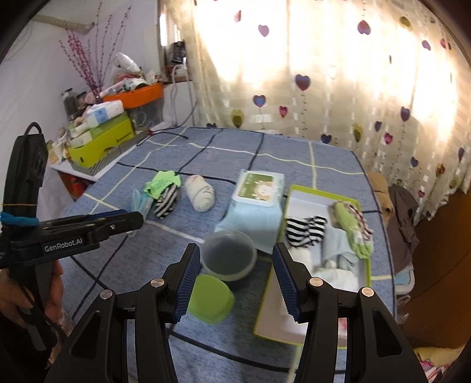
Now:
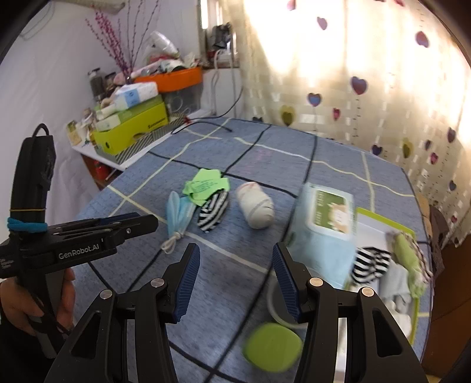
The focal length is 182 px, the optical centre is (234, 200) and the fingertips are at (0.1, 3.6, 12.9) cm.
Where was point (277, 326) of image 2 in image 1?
[206, 276]
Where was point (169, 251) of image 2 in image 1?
[132, 235]
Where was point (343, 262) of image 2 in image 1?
[269, 226]
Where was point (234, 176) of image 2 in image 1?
[185, 174]
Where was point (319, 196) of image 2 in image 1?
[248, 177]
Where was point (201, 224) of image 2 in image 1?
[156, 211]
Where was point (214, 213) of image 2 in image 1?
[165, 202]
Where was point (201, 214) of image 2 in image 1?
[156, 204]
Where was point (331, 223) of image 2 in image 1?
[255, 195]
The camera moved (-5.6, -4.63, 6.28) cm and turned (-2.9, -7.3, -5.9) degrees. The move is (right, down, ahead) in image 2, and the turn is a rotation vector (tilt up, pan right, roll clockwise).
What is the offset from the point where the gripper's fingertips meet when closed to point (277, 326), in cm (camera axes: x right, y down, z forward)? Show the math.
In image 1: (206, 276)
Lens distortion: too large to triangulate
Depth by eye ≈ 14.0 cm
Right of the camera ≈ 4.1 cm
Down from the camera ≈ 12.1 cm
Offset = (right, down, depth) − fingertips = (4.1, 12.1, 14.0) − (0.1, 3.6, 12.9) = (4.0, 8.5, 1.1) cm
Between the fingers? no
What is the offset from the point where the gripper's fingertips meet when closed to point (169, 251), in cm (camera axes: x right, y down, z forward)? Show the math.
In image 1: (132, 235)
Lens distortion: noticeable, but triangulation still works here
Corrected for the turn = (132, 235) rotated by (2.9, 7.3, 5.9) degrees = (159, 215)
Disparity in y = 215 − 251 = -36 px
Pixels from centre = 215 − 200 = 15 px
Depth = (focal length × move down − pixels from centre × move ahead) ÷ disparity = (182 × (-4.63) − 15 × 6.28) ÷ (-36) = (-842.66 − 94.2) ÷ (-36) = -936.86 ÷ (-36) = 26.0 cm
Right of the camera ≈ -10.1 cm
Down from the camera ≈ 7.9 cm
Offset = (right, down, depth) − fingertips = (-10.1, 7.9, 26.0) − (0.1, 3.6, 12.9) = (-10.2, 4.3, 13.1) cm
Between the fingers? no
